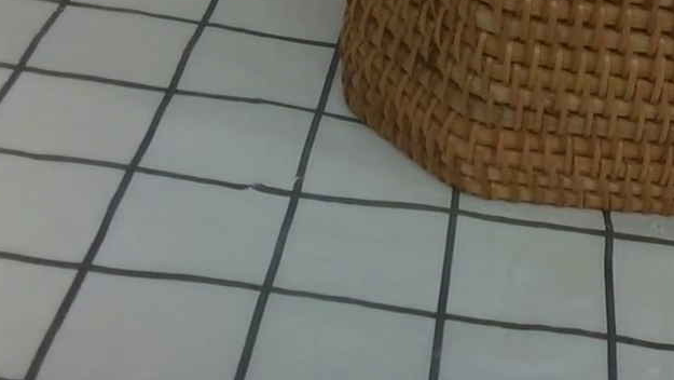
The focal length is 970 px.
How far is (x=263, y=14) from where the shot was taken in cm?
36.9

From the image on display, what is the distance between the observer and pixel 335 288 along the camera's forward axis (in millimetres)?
270

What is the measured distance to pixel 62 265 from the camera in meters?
0.273

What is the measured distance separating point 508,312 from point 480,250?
2.4 centimetres

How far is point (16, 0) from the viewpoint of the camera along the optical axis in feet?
1.199

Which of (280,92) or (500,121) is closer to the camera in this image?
(500,121)

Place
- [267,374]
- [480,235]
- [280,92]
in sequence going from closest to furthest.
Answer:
[267,374] → [480,235] → [280,92]

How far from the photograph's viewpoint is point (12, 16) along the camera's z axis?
1.172 ft

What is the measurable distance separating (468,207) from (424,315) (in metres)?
0.047

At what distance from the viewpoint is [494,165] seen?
0.292 m

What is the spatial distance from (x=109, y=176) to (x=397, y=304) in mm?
96

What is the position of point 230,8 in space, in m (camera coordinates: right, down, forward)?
(-0.038, -0.066, 0.371)

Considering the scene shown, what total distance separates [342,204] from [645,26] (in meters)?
0.103

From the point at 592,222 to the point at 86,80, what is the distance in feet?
0.555

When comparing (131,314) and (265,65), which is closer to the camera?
(131,314)

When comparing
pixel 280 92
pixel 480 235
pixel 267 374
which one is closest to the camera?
pixel 267 374

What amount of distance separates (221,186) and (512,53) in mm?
96

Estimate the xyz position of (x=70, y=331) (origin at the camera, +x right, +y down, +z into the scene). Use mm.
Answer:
(-66, 36, 256)

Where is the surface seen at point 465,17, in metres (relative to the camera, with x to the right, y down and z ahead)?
(0.035, -0.047, 0.264)

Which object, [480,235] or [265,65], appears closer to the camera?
[480,235]

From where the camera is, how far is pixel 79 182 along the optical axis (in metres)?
0.297

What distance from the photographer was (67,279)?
0.269m

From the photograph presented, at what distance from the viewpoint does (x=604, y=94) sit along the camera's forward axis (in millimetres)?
269
